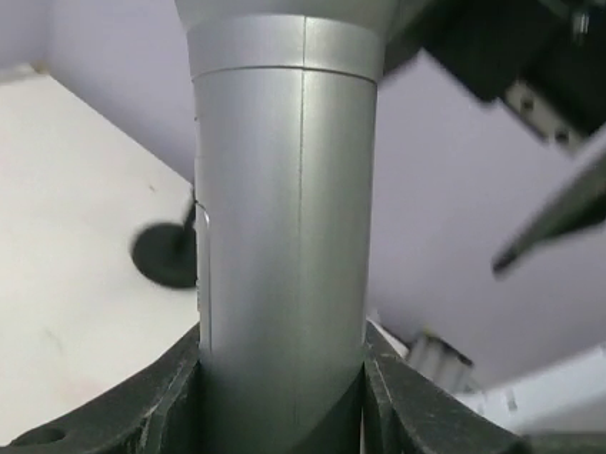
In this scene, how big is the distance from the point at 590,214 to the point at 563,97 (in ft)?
0.238

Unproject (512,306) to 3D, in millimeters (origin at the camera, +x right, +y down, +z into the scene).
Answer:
(290, 110, 763)

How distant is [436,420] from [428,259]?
72.6 cm

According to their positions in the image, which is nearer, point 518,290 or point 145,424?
point 145,424

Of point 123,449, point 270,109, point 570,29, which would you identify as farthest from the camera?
point 570,29

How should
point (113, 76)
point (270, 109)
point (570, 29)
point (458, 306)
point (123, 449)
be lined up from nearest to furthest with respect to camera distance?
point (123, 449) → point (270, 109) → point (570, 29) → point (458, 306) → point (113, 76)

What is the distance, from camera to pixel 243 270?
9.9cm

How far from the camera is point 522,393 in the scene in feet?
1.513

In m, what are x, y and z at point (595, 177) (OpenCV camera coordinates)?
(0.096, -0.016, 0.182)

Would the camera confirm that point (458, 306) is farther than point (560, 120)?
Yes

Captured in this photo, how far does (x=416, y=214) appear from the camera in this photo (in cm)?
76.9

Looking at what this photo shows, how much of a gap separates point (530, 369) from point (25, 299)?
26.29 inches

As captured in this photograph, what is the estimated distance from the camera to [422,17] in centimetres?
20.5

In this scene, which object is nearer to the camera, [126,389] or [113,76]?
[126,389]

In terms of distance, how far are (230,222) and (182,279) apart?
0.607 m

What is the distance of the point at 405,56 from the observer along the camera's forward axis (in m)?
0.223

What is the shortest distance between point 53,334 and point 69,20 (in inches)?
21.52

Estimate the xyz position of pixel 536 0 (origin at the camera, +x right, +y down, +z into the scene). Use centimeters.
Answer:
(8.8, -8.5, 21.4)

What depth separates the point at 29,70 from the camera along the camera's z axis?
902 millimetres

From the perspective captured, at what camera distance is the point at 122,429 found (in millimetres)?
77

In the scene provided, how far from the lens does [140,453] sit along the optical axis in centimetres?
7.4

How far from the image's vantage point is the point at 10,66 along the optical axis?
88.3 centimetres

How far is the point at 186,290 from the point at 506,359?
18.44 inches
